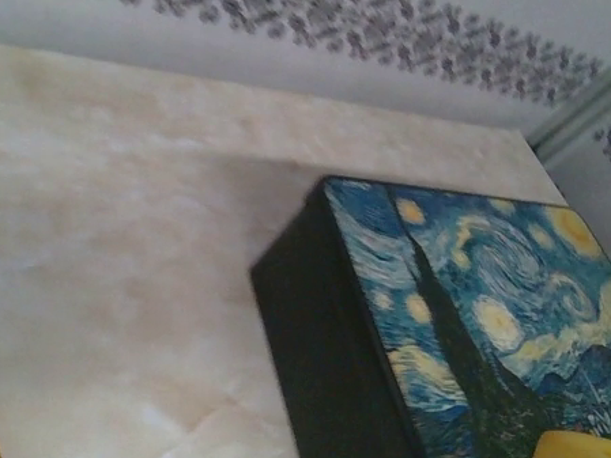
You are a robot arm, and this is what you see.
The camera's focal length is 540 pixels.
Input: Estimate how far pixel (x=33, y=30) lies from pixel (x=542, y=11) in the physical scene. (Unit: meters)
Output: ~0.443 m.
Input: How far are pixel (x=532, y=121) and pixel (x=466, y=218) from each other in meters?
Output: ~0.420 m.
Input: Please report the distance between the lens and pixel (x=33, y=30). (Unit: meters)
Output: ~0.347 m.
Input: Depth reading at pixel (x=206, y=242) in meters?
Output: ~0.326 m.
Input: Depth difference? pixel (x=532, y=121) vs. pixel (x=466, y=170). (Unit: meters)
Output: ~0.137 m.
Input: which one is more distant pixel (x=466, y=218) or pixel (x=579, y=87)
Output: Pixel (x=579, y=87).
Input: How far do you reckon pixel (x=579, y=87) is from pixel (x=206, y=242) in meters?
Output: ~0.530 m.
